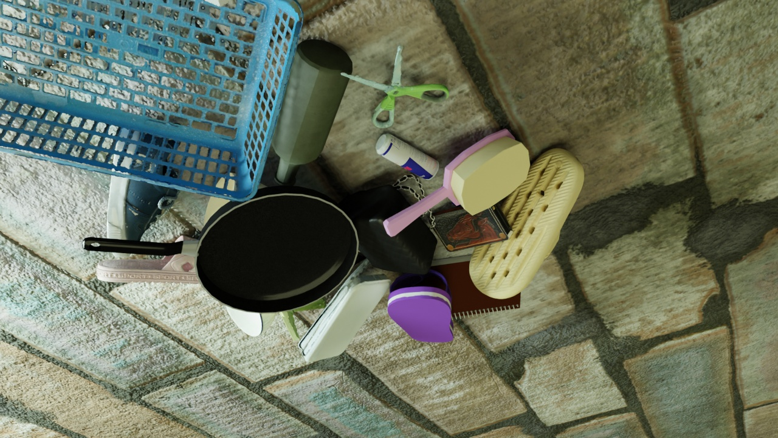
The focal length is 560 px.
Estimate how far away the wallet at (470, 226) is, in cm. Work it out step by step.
Opposite edges: (435, 233), (505, 218)
Actual size across the line of sight: about 11.2 cm
Apparent size = sqrt((505 - 435)^2 + (233 - 218)^2) = 72 px
Distance from the camera = focal length * actual size / apparent size = 560 * 11.2 / 72 = 87.1 cm
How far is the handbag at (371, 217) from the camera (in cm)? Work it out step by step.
Opposite edges: (358, 191), (422, 274)
Actual size across the line of sight: about 16.4 cm
Apparent size = sqrt((422 - 358)^2 + (274 - 191)^2) = 105 px
Distance from the camera = focal length * actual size / apparent size = 560 * 16.4 / 105 = 87.5 cm
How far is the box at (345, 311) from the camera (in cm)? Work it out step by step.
Opposite edges: (375, 273), (308, 363)
Actual size across the line of sight: about 19.2 cm
Apparent size = sqrt((375 - 308)^2 + (363 - 273)^2) = 112 px
Distance from the camera = focal length * actual size / apparent size = 560 * 19.2 / 112 = 96.0 cm
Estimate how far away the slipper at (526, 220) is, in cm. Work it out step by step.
Opposite edges: (571, 153), (485, 295)
Actual size across the line of sight: about 25.7 cm
Apparent size = sqrt((571 - 485)^2 + (295 - 153)^2) = 166 px
Distance from the camera = focal length * actual size / apparent size = 560 * 25.7 / 166 = 86.7 cm
